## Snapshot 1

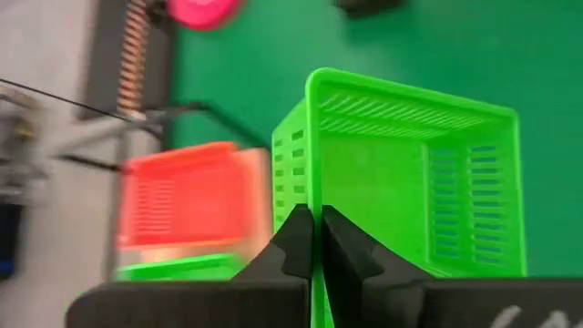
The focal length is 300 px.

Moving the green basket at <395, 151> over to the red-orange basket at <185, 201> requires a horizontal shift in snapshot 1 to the left.
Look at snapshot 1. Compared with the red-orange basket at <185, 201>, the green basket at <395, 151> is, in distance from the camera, closer.
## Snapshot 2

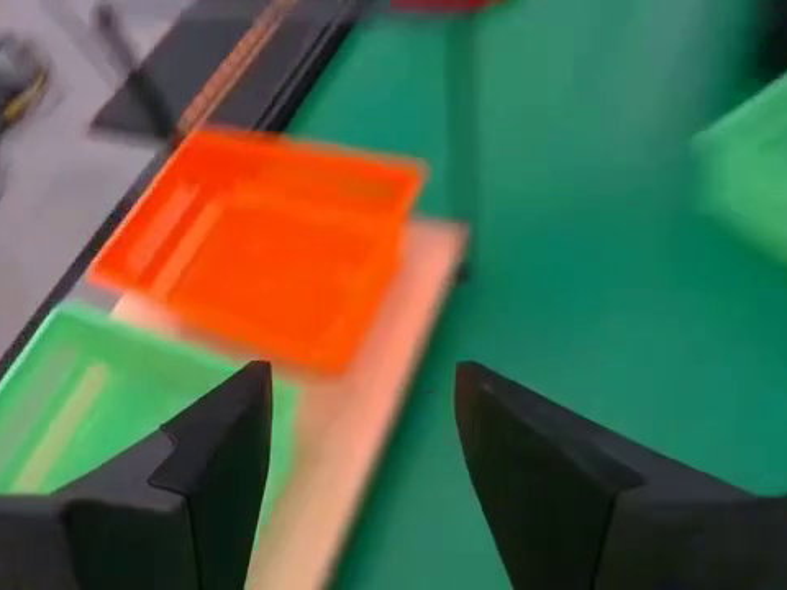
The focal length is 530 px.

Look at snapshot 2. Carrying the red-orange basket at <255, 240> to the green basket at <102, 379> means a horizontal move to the left in the frame.
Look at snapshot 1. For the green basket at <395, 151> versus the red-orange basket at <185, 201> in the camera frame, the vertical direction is up.
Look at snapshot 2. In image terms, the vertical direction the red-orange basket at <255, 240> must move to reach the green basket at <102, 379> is down.
